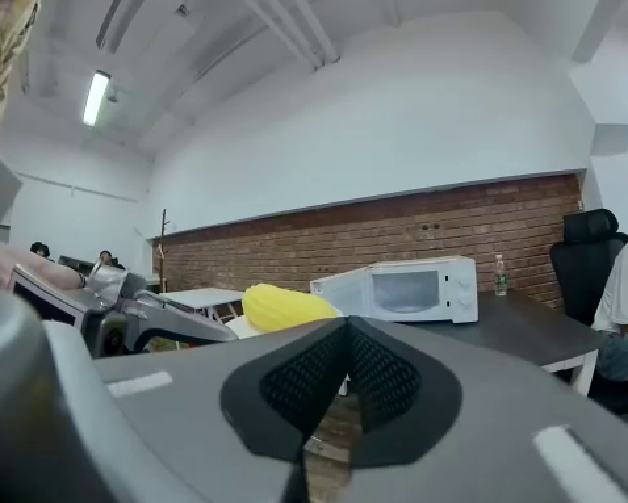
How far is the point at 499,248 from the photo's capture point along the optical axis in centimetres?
85.5

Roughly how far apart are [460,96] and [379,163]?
0.73 m

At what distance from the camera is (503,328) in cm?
46.8

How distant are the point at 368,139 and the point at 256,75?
5.838 ft

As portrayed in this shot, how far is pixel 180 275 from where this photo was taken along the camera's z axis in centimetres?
272.5

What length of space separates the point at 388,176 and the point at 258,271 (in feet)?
4.52

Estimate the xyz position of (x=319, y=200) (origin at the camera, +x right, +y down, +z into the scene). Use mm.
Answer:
(36, -355, 1351)

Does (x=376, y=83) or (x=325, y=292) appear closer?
(x=325, y=292)

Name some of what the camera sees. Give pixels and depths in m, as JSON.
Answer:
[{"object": "corn", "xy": [284, 307], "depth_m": 0.216}, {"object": "microwave", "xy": [405, 289], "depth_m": 0.773}]

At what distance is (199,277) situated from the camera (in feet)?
7.95

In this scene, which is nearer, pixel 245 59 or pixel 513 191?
pixel 513 191

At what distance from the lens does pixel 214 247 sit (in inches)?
87.68

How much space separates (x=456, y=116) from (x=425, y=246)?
86.3cm

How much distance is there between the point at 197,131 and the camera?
2412mm

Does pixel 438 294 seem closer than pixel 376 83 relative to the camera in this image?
Yes

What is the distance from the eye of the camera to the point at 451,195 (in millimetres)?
996

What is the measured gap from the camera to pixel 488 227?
88.9 centimetres

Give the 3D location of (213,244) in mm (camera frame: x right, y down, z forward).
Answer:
(-1157, -54, 2241)
